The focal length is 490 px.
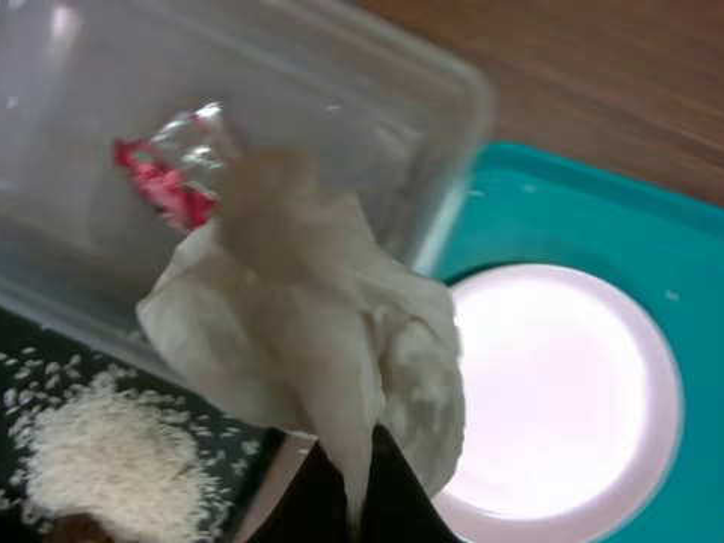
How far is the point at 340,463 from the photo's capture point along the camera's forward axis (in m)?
0.075

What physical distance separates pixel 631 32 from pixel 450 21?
0.119 metres

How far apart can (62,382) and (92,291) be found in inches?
2.58

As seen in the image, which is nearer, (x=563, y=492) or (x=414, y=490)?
(x=414, y=490)

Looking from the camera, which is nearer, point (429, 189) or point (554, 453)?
point (429, 189)

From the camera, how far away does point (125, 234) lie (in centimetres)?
32.1

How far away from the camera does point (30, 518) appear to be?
1.076 ft

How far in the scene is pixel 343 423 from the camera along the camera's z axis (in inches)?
3.33

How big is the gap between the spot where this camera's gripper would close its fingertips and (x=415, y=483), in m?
0.028

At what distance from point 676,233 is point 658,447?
5.48 inches

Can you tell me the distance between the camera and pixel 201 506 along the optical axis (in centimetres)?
32.9

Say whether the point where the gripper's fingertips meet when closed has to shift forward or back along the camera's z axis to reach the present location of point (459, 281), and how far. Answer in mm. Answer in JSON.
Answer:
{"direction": "forward", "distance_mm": 229}

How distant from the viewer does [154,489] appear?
1.077ft

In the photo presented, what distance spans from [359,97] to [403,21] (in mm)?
59

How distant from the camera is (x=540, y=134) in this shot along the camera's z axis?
32.3cm

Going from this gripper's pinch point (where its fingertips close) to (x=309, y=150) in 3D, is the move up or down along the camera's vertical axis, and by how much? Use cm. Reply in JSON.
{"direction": "up", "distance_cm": 11.2}

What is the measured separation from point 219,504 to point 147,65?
0.968 feet

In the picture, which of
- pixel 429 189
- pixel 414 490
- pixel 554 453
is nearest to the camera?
pixel 414 490

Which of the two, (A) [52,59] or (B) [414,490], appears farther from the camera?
(A) [52,59]

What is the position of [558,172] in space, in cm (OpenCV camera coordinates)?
(12.5, -6.3, 31.2)

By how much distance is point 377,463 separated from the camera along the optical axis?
0.243 ft

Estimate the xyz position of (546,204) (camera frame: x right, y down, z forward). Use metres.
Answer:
(0.121, -0.044, 0.321)

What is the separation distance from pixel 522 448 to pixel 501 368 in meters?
0.057

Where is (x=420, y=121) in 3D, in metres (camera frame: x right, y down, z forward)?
(0.037, -0.096, 0.312)

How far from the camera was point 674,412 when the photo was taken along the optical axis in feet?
1.003

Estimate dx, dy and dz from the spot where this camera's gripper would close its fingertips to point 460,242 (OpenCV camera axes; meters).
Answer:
(0.067, -0.053, 0.228)

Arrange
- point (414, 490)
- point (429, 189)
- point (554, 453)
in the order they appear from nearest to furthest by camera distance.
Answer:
point (414, 490) < point (429, 189) < point (554, 453)
